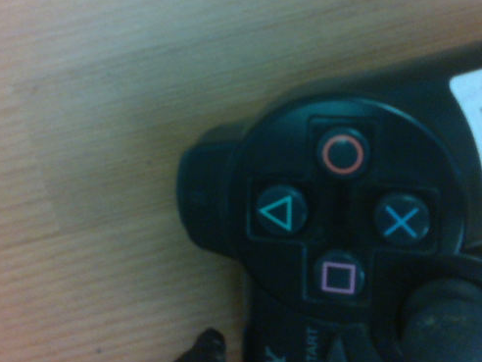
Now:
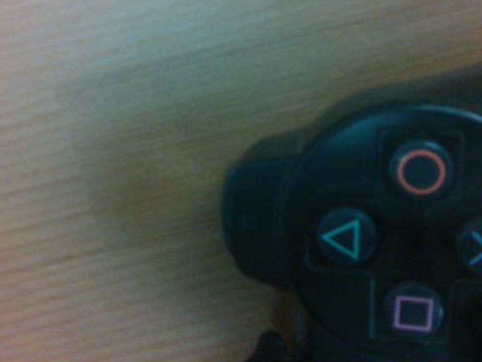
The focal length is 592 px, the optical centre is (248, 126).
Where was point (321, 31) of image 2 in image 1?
[254, 31]
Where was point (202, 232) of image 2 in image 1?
[151, 216]
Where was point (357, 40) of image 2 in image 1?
[286, 39]
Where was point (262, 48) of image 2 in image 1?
[201, 46]
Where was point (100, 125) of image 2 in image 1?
[55, 117]
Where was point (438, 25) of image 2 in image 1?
[357, 26]
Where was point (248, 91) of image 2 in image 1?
[190, 86]
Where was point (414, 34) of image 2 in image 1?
[337, 34]
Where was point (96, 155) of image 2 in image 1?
[52, 145]
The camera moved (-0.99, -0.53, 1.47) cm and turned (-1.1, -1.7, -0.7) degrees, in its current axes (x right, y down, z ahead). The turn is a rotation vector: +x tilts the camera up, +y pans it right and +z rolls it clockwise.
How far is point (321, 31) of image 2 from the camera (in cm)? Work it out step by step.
In image 1: (254, 31)
Lens distortion: small
Corrected for the turn = (254, 31) rotated by (1.1, 1.7, 0.7) degrees = (273, 19)
Parallax in x = 273 − 321 = -48 px
Pixels from centre = 273 − 248 = 25 px
Depth = (focal length × move right − pixels from centre × move ahead) / parallax = (592 × (-0.99) − 25 × 1.47) / (-48) = (-586.08 − 36.75) / (-48) = -622.83 / (-48) = 13.0 cm
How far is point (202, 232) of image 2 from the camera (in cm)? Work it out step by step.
In image 1: (151, 216)
Lens distortion: small
Corrected for the turn = (151, 216) rotated by (1.1, 1.7, 0.7) degrees = (168, 203)
Parallax in x = 168 − 202 = -34 px
Pixels from centre = 168 − 248 = -80 px
Depth = (focal length × move right − pixels from centre × move ahead) / parallax = (592 × (-0.99) − (-80) × 1.47) / (-34) = (-586.08 − (-117.6)) / (-34) = -468.48 / (-34) = 13.8 cm
